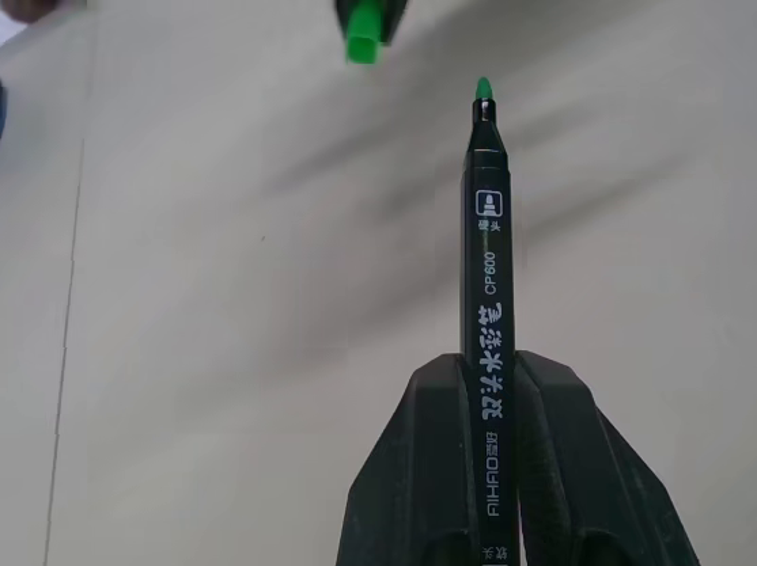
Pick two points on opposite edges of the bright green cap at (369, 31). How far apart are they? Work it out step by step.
Real size ≈ 1.1 cm
Edges: (347, 31), (381, 31)
Size in the image = 381 - 347 = 34 px
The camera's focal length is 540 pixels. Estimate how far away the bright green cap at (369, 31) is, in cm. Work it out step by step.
Depth = focal length × real size / size in the image = 540 × 1.1 / 34 = 17.5 cm
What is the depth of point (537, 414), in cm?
7.5
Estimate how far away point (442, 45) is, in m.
0.255
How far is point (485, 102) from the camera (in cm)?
11.5
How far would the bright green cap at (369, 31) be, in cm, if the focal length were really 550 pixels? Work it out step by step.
Depth = focal length × real size / size in the image = 550 × 1.1 / 34 = 17.8 cm
